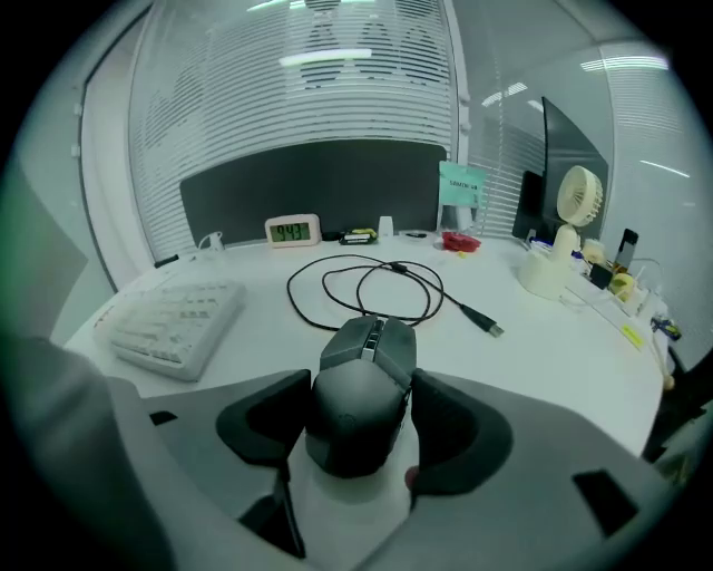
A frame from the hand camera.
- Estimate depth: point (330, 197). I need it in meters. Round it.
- The depth is 0.41m.
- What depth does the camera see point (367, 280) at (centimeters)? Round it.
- Estimated at 27cm.
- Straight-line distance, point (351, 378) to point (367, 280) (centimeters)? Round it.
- Looks like 19cm.
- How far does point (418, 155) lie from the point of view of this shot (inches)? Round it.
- 14in, roughly.
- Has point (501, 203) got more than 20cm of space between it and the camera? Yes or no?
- Yes
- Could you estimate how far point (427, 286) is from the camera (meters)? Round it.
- It's about 0.25m away.
